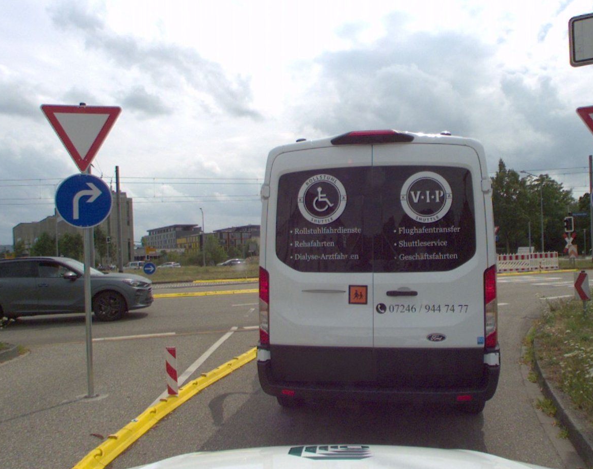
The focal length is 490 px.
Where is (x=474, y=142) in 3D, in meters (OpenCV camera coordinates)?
(1.45, -0.73, 3.95)

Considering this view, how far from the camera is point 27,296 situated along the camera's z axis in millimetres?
11676

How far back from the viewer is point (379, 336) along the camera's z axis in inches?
150

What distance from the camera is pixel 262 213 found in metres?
4.17

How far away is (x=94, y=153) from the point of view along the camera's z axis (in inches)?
224

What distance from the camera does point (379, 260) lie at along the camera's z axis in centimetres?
385

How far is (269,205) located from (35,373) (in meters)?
4.71

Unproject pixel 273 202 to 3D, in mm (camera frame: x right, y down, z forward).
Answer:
(-176, -262, 4158)

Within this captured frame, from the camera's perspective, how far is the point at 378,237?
3.86 meters

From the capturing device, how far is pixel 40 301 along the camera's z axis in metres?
11.7

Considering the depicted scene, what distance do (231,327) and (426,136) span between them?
7.34 m

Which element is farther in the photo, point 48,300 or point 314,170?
point 48,300

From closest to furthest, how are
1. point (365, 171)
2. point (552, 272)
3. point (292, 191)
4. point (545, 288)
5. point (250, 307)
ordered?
point (365, 171), point (292, 191), point (250, 307), point (545, 288), point (552, 272)

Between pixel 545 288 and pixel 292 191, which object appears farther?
pixel 545 288

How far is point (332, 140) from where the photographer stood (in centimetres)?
416

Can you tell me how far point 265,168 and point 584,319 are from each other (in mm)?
7015

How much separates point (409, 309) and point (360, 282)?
439 mm

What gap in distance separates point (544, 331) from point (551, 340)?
44 centimetres

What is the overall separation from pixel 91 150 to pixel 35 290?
7.40 meters

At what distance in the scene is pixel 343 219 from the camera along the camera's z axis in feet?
13.2

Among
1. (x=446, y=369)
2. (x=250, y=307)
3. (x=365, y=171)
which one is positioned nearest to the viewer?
(x=446, y=369)

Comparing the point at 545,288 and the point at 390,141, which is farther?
the point at 545,288

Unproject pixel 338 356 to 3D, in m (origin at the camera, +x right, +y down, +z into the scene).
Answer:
(0.35, 0.99, 3.98)
